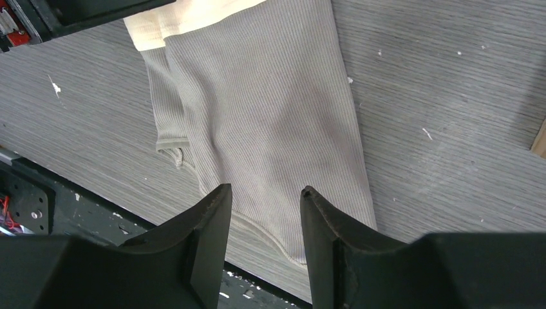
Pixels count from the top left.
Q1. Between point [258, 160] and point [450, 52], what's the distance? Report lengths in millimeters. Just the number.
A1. 148

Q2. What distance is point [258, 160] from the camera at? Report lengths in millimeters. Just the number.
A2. 227

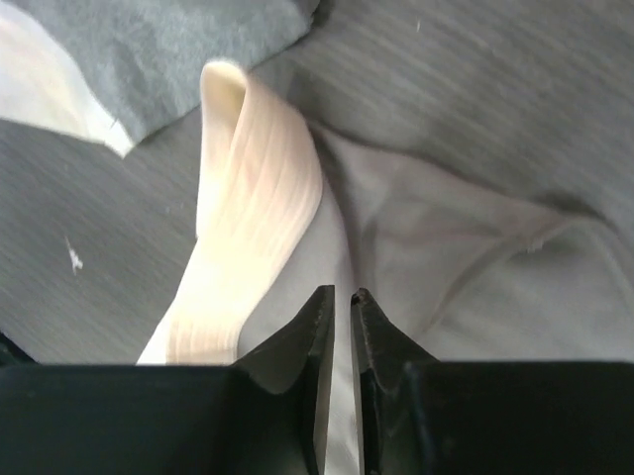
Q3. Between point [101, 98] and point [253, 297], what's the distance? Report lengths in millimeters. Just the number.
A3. 107

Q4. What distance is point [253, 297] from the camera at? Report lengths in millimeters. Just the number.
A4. 176

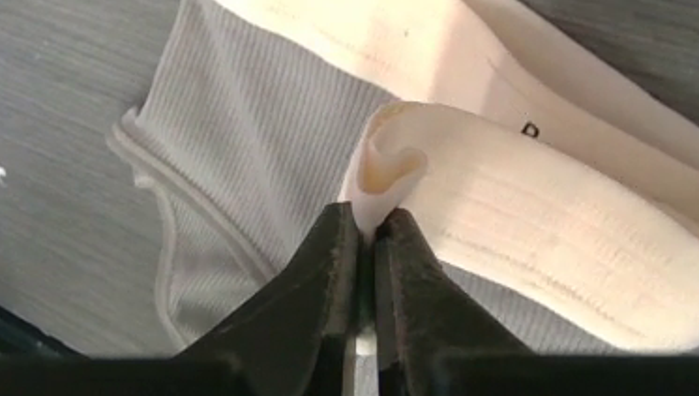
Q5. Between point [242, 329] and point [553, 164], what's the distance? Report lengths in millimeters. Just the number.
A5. 91

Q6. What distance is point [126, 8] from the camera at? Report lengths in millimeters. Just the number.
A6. 244

